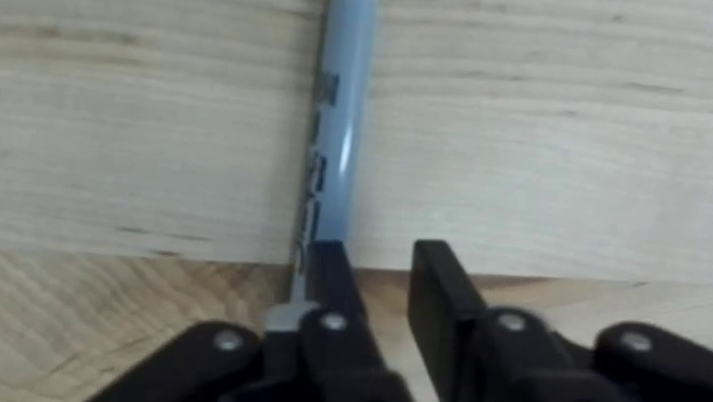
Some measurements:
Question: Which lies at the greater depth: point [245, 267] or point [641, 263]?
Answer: Point [641, 263]

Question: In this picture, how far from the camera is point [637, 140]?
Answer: 20.6 centimetres

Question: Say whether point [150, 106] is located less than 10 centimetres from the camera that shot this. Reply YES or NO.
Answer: NO

